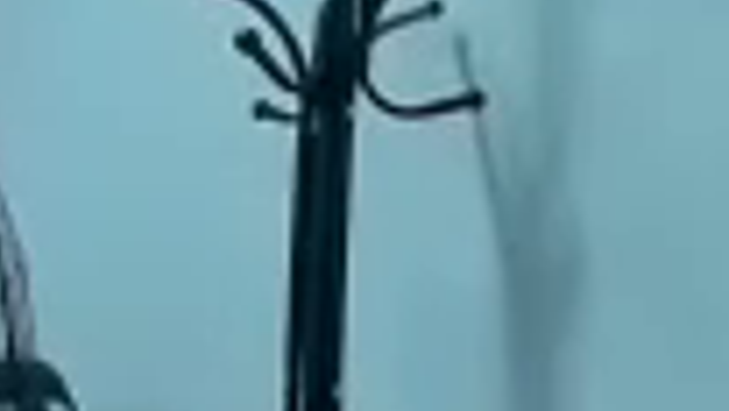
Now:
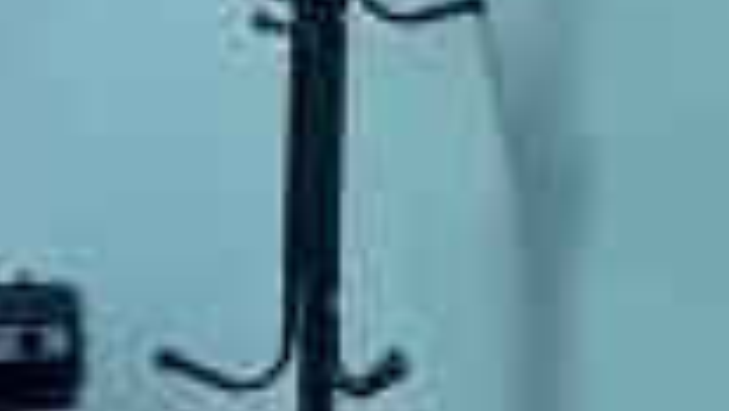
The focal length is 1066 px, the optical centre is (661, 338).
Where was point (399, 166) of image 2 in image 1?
[399, 257]
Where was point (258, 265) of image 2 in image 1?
[259, 352]
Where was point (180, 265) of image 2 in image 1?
[162, 345]
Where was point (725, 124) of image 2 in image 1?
[718, 220]
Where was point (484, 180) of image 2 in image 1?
[476, 269]
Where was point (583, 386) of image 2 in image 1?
out of view
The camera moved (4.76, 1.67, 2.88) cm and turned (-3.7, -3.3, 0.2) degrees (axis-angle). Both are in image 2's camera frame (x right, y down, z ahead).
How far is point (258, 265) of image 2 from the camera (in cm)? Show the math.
Match in image 1: (259, 352)
Lens distortion: too large to triangulate
Depth by eye ≈ 118.6 cm
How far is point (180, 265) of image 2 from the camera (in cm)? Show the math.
Match in image 1: (162, 345)
Lens distortion: too large to triangulate
Depth by eye ≈ 127.7 cm
